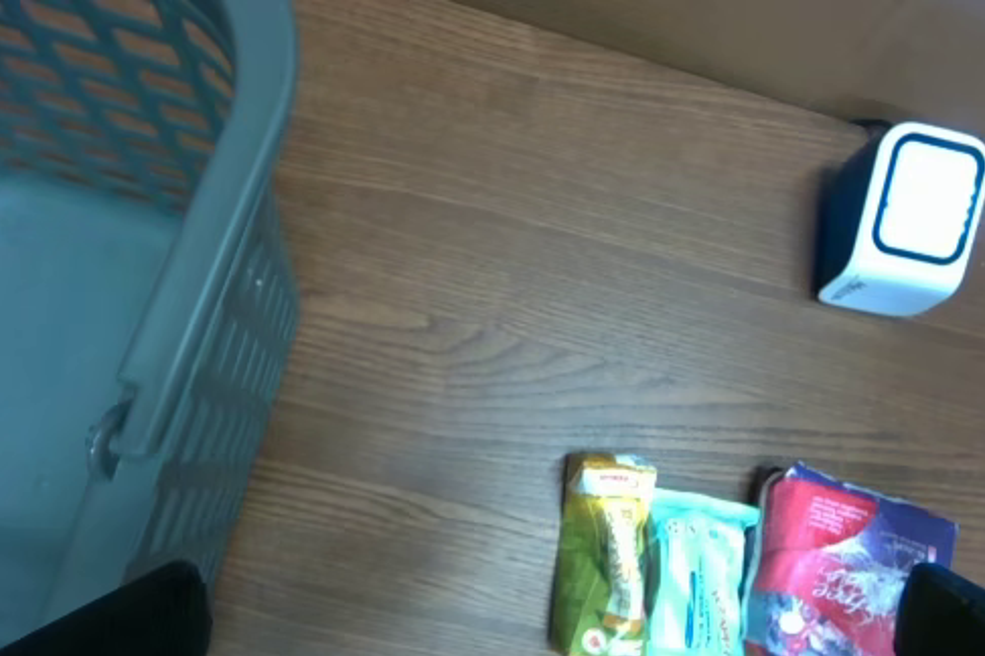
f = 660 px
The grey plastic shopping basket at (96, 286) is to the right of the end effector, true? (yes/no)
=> no
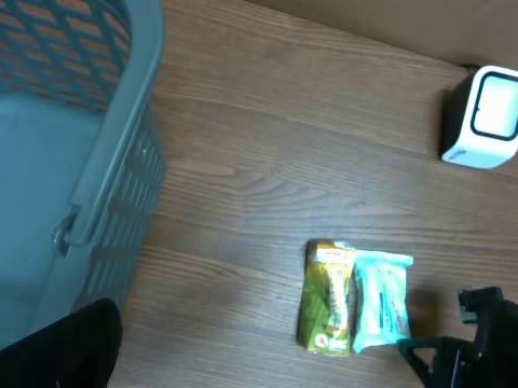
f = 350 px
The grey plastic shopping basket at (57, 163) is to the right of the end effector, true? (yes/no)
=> no
